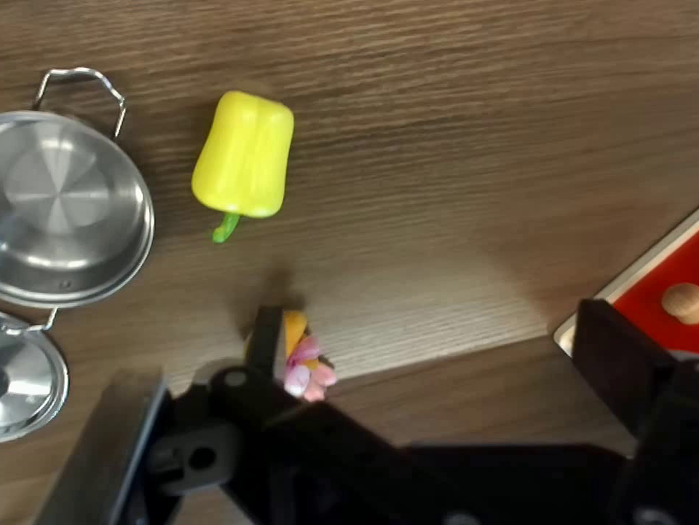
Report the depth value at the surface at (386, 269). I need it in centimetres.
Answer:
34.8
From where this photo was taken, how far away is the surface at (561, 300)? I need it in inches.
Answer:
15.5
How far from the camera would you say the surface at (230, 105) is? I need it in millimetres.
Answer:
247
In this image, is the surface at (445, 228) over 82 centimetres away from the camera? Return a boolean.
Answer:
false
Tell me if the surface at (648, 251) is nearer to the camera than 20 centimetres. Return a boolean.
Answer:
false
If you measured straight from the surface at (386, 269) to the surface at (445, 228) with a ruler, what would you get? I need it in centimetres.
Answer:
4.6
